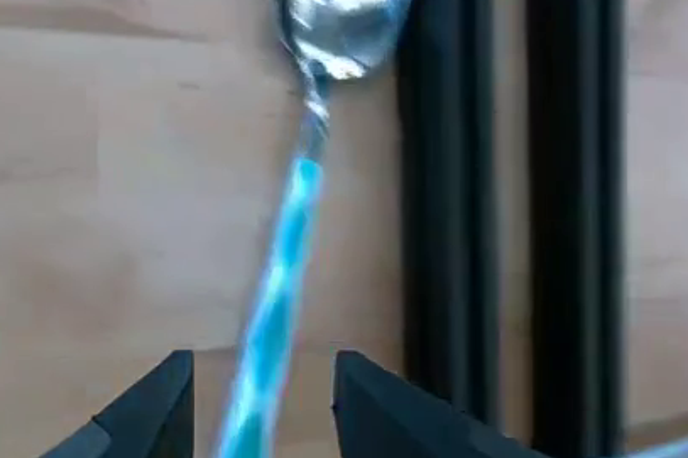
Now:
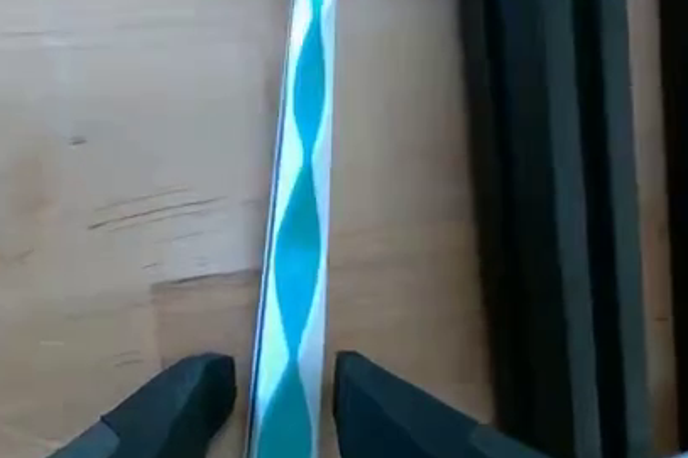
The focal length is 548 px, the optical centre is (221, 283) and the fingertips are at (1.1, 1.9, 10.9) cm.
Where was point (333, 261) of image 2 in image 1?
[300, 343]
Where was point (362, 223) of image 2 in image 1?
[325, 322]
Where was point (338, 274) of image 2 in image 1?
[303, 353]
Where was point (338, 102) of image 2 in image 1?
[317, 243]
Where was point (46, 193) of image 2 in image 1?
[128, 288]
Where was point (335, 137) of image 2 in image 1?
[313, 267]
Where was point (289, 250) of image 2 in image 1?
[266, 327]
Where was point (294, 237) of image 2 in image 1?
[271, 320]
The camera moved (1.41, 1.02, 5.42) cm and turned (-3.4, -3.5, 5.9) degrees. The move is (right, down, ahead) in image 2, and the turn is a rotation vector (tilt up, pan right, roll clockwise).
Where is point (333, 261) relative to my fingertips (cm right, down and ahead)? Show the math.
In image 1: (300, 343)
Lens distortion: small
Without the rotation = (300, 343) rotated by (3.4, 3.5, -5.9) degrees = (338, 301)
Shift in y = 301 - 261 = 40 px
Pixels from centre = 301 - 283 = 18 px
Depth = (focal length * move down - pixels from centre * move ahead) / shift = (548 * 1.02 - 18 * 5.42) / 40 = (558.96 - 97.56) / 40 = 461.4 / 40 = 11.5 cm
Right of the camera = (x - centre x) * depth / focal length = (333 - 221) * 11.5 / 548 = 2.4 cm
Down from the camera = (y - centre y) * depth / focal length = (261 - 283) * 11.5 / 548 = -0.5 cm
Offset = (right, down, depth) - fingertips = (2.4, -0.5, 11.5) - (1.1, 1.9, 10.9) = (1.3, -2.4, 0.6) cm
Between the fingers? no
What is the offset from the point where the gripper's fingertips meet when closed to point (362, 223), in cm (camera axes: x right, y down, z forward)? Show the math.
In image 1: (325, 322)
Lens distortion: small
Without the rotation = (325, 322) rotated by (3.4, 3.5, -5.9) degrees = (362, 277)
Shift in y = 277 - 223 = 54 px
Pixels from centre = 277 - 283 = -6 px
Depth = (focal length * move down - pixels from centre * move ahead) / shift = (548 * 1.02 - (-6) * 5.42) / 54 = (558.96 - (-32.52)) / 54 = 591.48 / 54 = 11.0 cm
Right of the camera = (x - centre x) * depth / focal length = (362 - 221) * 11.0 / 548 = 2.8 cm
Down from the camera = (y - centre y) * depth / focal length = (223 - 283) * 11.0 / 548 = -1.2 cm
Offset = (right, down, depth) - fingertips = (2.8, -1.2, 11.0) - (1.1, 1.9, 10.9) = (1.7, -3.1, 0.1) cm
Between the fingers? no
